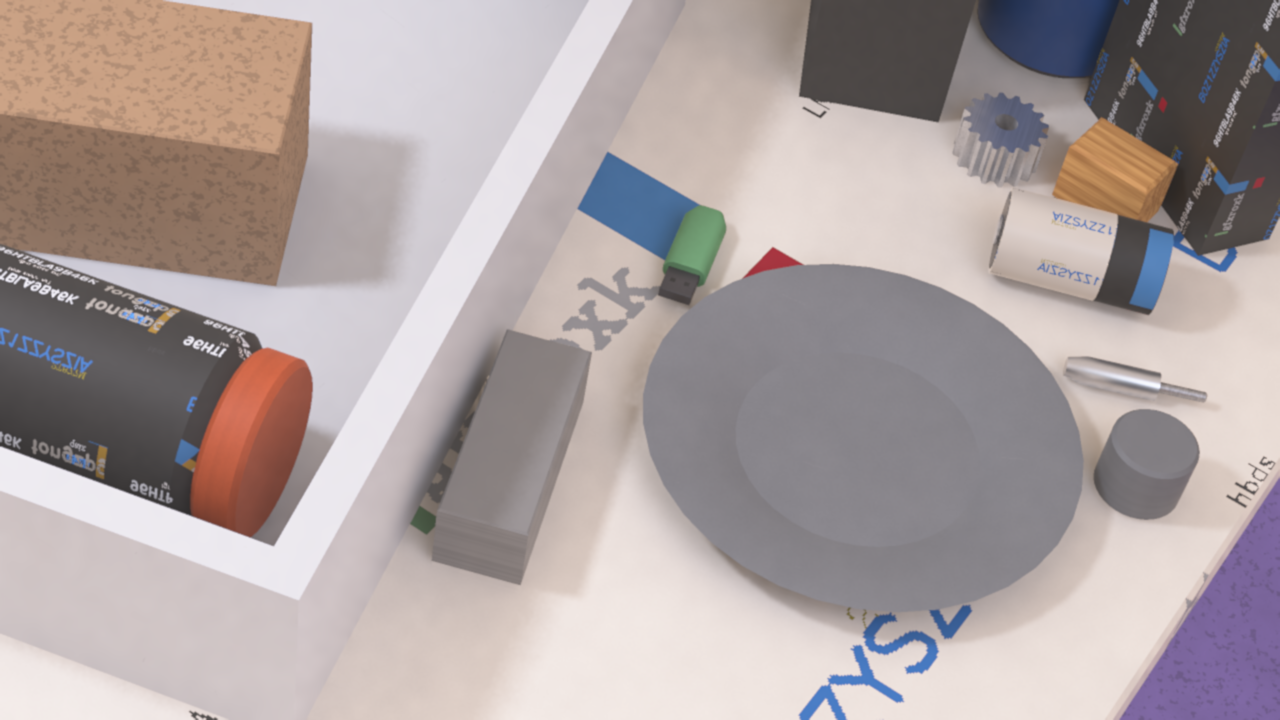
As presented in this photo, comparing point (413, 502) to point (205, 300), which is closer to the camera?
point (413, 502)

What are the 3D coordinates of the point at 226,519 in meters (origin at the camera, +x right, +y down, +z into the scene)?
(-0.126, 0.048, 0.723)

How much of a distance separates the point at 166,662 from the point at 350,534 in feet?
0.23

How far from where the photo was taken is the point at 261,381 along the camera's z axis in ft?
2.37

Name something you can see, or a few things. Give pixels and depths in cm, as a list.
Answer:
- gear [1000,139]: 91.0 cm
- plate [863,437]: 82.2 cm

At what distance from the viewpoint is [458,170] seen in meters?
0.88

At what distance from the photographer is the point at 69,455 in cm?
72.3

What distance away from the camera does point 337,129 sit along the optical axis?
0.89 m

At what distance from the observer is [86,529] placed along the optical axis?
26.49 inches

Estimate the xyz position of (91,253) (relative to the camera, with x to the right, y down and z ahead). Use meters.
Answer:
(-0.191, -0.037, 0.827)

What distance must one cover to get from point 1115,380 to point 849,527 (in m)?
0.12

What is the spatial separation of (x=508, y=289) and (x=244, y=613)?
0.17m

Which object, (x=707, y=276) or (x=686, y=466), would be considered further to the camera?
(x=707, y=276)

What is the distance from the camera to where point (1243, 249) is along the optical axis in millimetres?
915

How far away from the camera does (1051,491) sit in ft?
2.64

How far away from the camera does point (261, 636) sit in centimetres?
68.2

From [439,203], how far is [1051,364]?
9.06 inches

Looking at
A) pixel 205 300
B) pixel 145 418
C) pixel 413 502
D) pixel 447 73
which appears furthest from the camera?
pixel 447 73
